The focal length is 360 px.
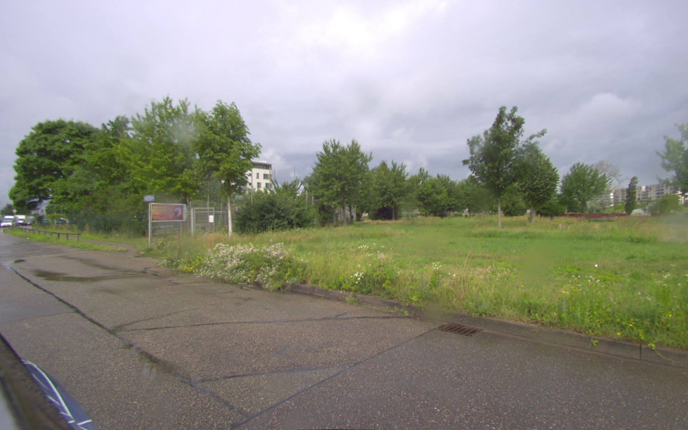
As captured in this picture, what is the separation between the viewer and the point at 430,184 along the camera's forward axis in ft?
221

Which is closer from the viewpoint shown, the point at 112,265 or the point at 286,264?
the point at 286,264

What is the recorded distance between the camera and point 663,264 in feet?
29.7

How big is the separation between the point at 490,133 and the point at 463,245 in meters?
16.3

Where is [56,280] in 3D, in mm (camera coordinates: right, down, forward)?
(-7076, 1630, 8974)

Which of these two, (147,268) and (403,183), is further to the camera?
(403,183)

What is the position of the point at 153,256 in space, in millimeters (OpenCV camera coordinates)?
(-7381, 1633, 14267)

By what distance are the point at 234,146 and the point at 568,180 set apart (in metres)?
45.9

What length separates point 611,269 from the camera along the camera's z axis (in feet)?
26.5

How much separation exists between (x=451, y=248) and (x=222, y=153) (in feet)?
36.7

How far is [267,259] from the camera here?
27.3 ft

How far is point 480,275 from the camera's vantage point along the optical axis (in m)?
7.40

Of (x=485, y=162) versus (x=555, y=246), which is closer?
(x=555, y=246)

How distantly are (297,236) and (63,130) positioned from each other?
1779 inches

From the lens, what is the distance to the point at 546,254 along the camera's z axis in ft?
35.5

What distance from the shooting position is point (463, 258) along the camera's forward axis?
10.3m

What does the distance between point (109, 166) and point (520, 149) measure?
39328 mm

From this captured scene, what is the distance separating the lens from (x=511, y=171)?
27.2 m

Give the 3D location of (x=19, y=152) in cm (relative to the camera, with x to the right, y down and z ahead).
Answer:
(-3875, -727, 4334)

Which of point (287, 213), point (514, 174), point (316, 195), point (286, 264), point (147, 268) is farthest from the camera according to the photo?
point (316, 195)

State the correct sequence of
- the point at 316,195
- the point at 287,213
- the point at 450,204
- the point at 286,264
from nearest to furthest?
the point at 286,264 → the point at 287,213 → the point at 316,195 → the point at 450,204

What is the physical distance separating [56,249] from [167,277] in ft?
36.4

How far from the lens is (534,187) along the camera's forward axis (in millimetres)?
36785
